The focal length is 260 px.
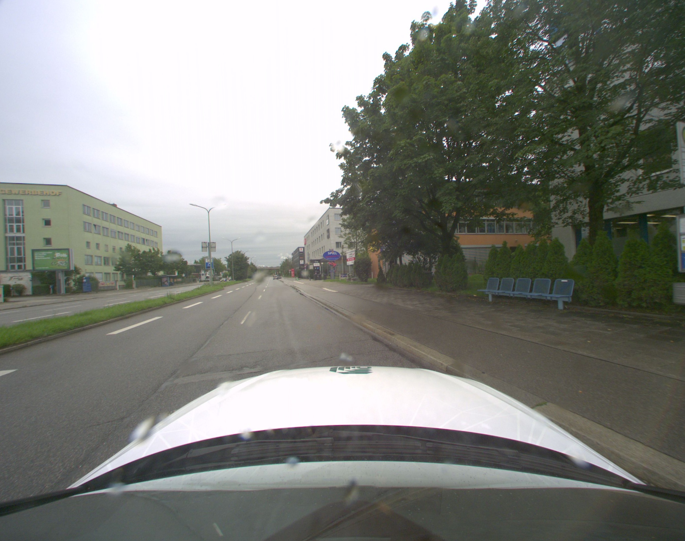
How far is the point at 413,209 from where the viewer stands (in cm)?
1386

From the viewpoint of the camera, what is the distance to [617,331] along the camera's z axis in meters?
4.71

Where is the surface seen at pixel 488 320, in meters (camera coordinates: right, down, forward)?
(3.40, 1.24, 6.19)

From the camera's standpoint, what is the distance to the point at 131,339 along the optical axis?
6572 millimetres

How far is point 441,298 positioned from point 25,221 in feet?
243

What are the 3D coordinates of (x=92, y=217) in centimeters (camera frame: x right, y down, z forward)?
(-5202, -1035, 5235)

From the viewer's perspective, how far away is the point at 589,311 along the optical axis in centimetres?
608

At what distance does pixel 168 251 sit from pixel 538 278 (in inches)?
3034

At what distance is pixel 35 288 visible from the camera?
3360 centimetres

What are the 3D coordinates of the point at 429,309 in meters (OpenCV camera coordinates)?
(2.71, 1.32, 8.41)

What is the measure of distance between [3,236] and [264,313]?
64.5 metres

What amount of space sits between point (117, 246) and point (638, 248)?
8145 cm

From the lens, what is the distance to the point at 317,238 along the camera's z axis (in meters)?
72.6

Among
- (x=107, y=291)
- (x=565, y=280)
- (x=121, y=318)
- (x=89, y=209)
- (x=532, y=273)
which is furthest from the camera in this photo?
(x=89, y=209)

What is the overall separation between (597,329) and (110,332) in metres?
12.0

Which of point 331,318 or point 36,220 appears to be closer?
point 331,318

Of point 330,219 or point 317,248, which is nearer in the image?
point 330,219

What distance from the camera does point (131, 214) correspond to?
220 feet

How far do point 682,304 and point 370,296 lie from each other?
9962mm

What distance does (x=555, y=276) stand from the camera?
6.93 metres

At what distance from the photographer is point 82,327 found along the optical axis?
7916 millimetres

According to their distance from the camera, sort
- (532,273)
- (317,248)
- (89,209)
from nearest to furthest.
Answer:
(532,273)
(89,209)
(317,248)

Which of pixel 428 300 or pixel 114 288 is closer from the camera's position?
pixel 428 300
